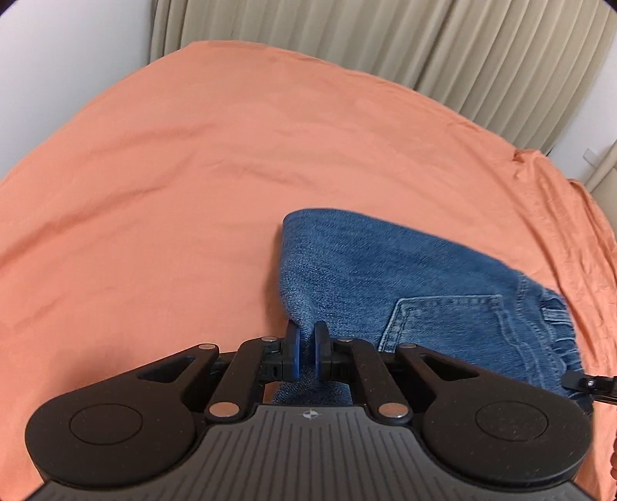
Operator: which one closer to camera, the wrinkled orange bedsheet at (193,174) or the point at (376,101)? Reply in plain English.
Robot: It's the wrinkled orange bedsheet at (193,174).
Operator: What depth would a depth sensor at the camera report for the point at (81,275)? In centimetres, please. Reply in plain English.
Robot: Looks like 15.1 centimeters.
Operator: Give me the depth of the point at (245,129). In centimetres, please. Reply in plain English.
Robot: 31.7 centimeters.
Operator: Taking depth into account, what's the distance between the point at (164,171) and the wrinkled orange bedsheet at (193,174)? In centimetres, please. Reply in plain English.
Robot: ~2.8 centimeters
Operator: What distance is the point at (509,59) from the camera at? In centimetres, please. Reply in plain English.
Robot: 95.1 centimeters from the camera.
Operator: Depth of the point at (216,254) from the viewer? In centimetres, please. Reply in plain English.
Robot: Estimated at 20.3 centimeters.
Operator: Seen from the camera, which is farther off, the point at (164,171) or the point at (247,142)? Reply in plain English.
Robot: My answer is the point at (247,142).
